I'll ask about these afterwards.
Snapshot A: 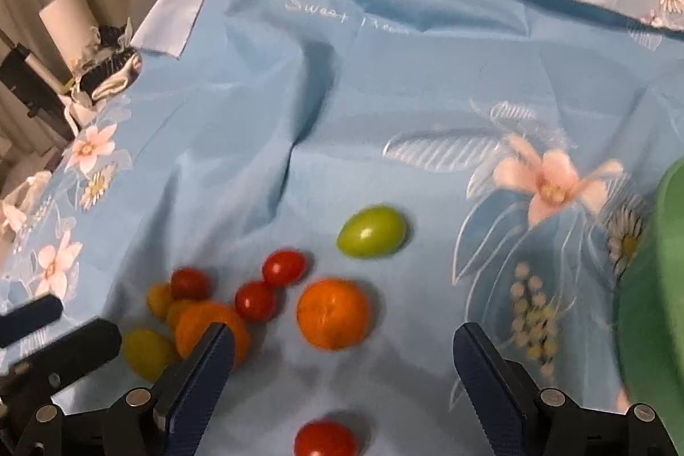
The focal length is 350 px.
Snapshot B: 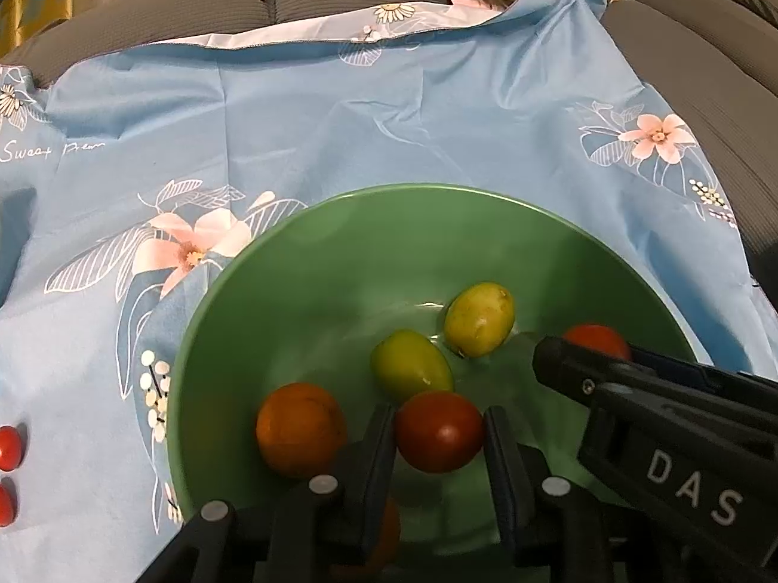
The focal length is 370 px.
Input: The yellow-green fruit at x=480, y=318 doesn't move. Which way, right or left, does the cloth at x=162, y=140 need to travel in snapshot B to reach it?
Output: right
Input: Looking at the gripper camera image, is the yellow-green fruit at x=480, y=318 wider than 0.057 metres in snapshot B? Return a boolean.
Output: False
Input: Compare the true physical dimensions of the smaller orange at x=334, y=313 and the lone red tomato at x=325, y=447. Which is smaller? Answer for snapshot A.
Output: lone red tomato
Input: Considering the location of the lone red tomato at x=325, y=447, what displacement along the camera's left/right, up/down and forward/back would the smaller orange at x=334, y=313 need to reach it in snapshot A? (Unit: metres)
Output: 0.004 left / 0.060 down / 0.035 back
